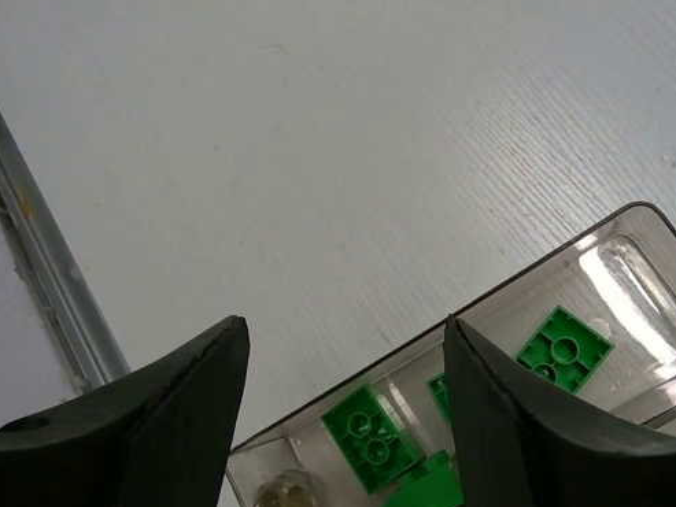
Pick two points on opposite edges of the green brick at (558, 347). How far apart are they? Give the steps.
Actual span ≈ 3.1 cm
Edge pixels: (537, 332), (593, 373)
Span in the image = √((593 − 537)² + (373 − 332)²) = 69 px
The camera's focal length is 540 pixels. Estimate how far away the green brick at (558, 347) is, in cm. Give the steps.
Distance = focal length × actual span ÷ span in the image = 540 × 3.1 ÷ 69 = 24.3 cm
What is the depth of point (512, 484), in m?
0.083
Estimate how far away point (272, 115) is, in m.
0.348
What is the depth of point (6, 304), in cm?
38.9
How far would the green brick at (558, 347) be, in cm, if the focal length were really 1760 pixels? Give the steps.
Distance = focal length × actual span ÷ span in the image = 1760 × 3.1 ÷ 69 = 79.1 cm
